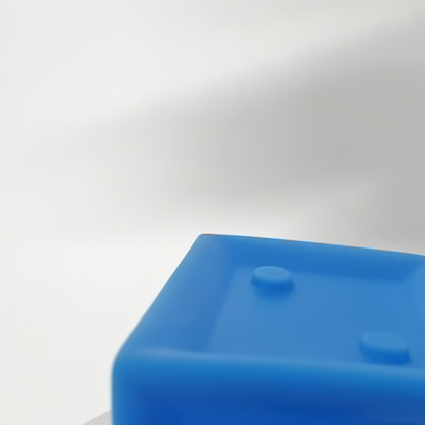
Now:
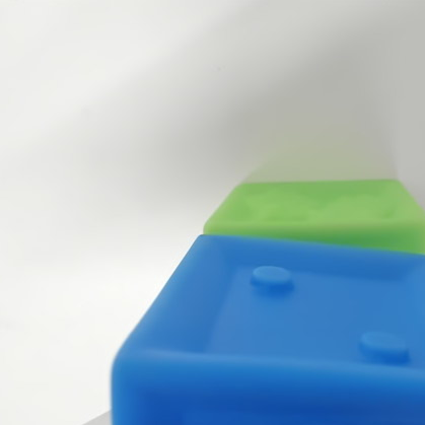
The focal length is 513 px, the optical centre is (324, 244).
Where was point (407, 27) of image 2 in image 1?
out of view
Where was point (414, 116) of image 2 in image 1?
out of view
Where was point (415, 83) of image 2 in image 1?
out of view
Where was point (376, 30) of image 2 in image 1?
out of view
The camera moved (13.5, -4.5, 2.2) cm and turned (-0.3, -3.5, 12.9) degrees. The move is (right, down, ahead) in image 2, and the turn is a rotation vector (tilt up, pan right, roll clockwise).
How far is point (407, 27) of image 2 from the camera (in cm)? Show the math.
Match in image 1: out of view, so can't triangulate
Estimated depth ≈ 15.4 cm
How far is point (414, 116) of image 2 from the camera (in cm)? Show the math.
Match in image 1: out of view, so can't triangulate
Estimated depth ≈ 16.1 cm
